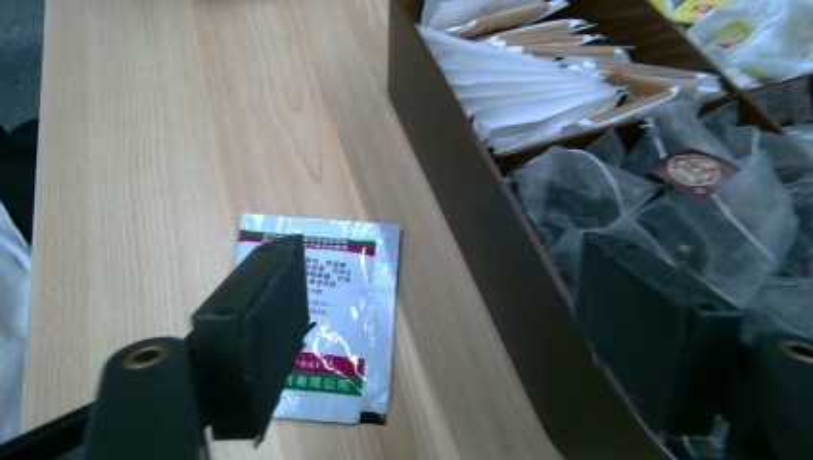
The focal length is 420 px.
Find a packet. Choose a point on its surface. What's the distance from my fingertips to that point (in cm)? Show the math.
Where the fingertips would meet: at (438, 254), depth: about 11.2 cm
Packet: at (336, 388), depth: about 15.7 cm
Forward = object depth - fingertip depth = 15.7 - 11.2 = 4.5 cm
Right of the fingertips: about -3.5 cm
Down from the fingertips: about 5.3 cm
Total distance = sqrt(forward^2 + right^2 + down^2) = sqrt(4.5^2 + (-3.5)^2 + 5.3^2) = 7.8 cm
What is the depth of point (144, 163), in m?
0.202
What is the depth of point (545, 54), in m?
0.194
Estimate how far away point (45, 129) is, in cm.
20.9
